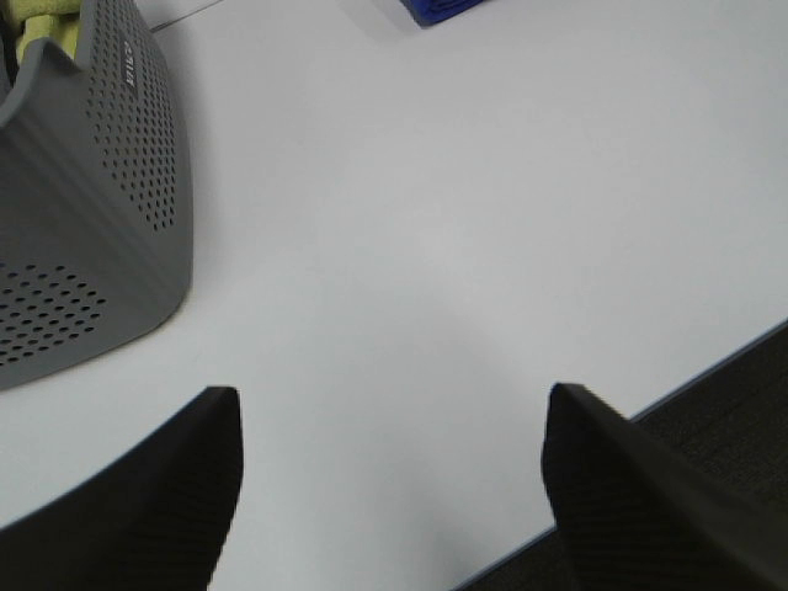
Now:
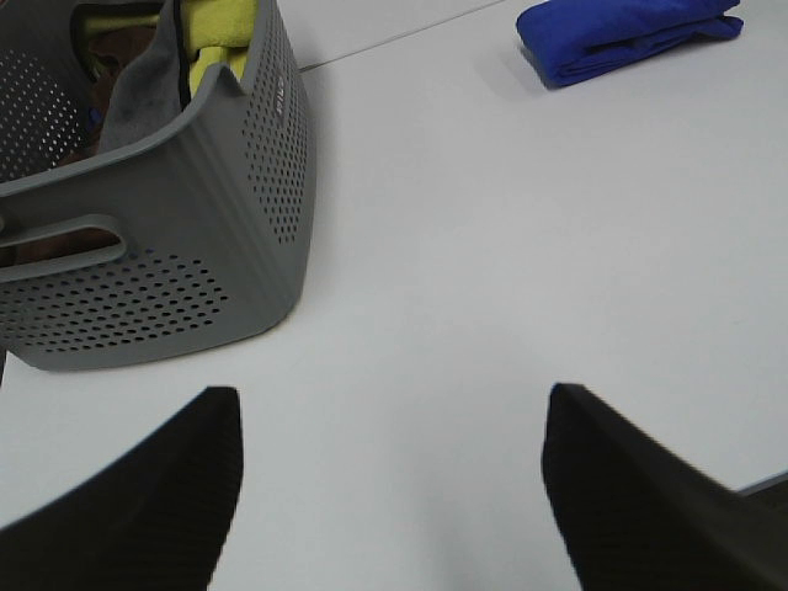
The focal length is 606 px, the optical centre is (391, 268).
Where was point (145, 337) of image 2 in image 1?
[19, 357]
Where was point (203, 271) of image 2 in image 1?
[70, 277]
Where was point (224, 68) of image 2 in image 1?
[49, 44]
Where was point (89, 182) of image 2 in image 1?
out of view
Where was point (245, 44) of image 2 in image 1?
[77, 10]
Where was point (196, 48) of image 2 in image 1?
[20, 20]
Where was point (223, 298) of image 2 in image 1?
[100, 301]
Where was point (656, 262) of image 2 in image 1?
[547, 197]
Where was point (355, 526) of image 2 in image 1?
[284, 514]
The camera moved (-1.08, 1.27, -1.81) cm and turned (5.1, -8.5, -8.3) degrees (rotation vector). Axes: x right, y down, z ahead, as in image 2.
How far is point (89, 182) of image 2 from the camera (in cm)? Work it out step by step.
Match in image 1: out of view, so can't triangulate
Depth by eye ≈ 32.5 cm
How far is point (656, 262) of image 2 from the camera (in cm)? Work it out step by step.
Match in image 1: (547, 197)
Lens distortion: small
Without the rotation = (547, 197) rotated by (-5.1, 8.5, 8.3) degrees = (651, 280)
Parallax in y = 280 - 262 = 18 px
Pixels from centre = 280 - 268 = 12 px
Depth = (focal length * move down - pixels from centre * move ahead) / parallax = (606 * 1.27 - 12 * (-1.81)) / 18 = (769.62 - (-21.72)) / 18 = 791.34 / 18 = 44.0 cm
